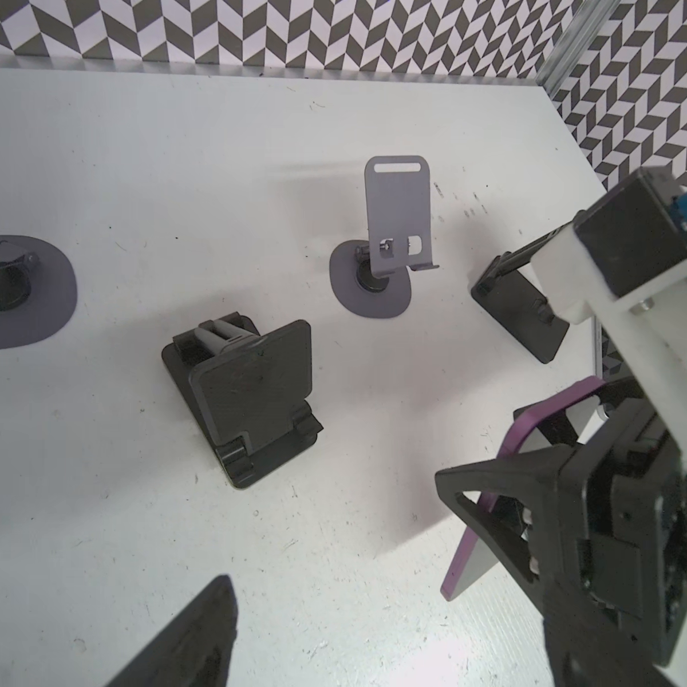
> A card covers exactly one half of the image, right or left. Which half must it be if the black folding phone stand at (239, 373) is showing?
Right.
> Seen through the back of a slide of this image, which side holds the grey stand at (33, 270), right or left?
Right.
